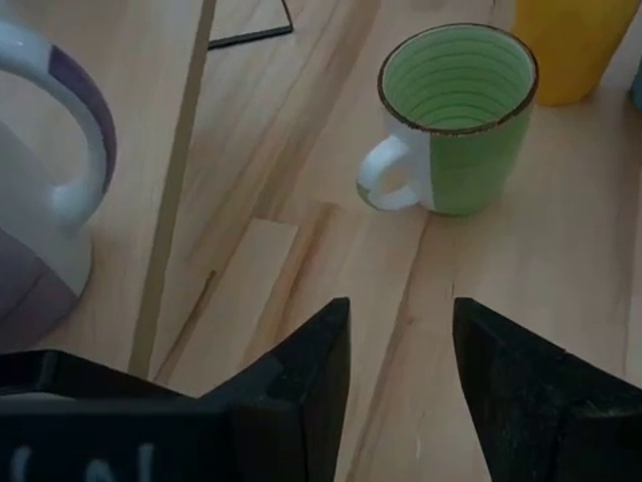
Compared with the jaws, is the green mug at (x=459, y=74) on the left or the right? Use a full sentence.

Relative to the gripper, the green mug at (x=459, y=74) is on the right.

left or right of the jaws: the ribbed purple ceramic mug at (x=12, y=233)
Use a full sentence.

In the photo, the ribbed purple ceramic mug at (x=12, y=233) is found to the left of the gripper.

Give me the depth of the ribbed purple ceramic mug at (x=12, y=233). Use a full sentence.

The range from the camera to the ribbed purple ceramic mug at (x=12, y=233) is 0.117 m.

What is the distance that the fingertips are from the white handle at (x=389, y=151)? Use a full sentence.

Measured from the fingertips, the white handle at (x=389, y=151) is 0.149 m away.

What's the along-axis gap between the gripper tips and the green mug at (x=459, y=74)? Use a full sentence.

Measured along the approach axis, the fingertips are short of the green mug at (x=459, y=74) by 0.195 m.

Along the tool's up/down axis, how far is the ribbed purple ceramic mug at (x=12, y=233) from the gripper's pointing line? Use a full sentence.

The vertical component of the ribbed purple ceramic mug at (x=12, y=233)'s offset from the gripper axis, in the wrist image, is 0.018 m up.

Relative to the claw's center line in the wrist camera, how far up or down is the green mug at (x=459, y=74)? Use a full sentence.

The vertical component of the green mug at (x=459, y=74)'s offset from the gripper axis, in the wrist image, is 0.064 m up.

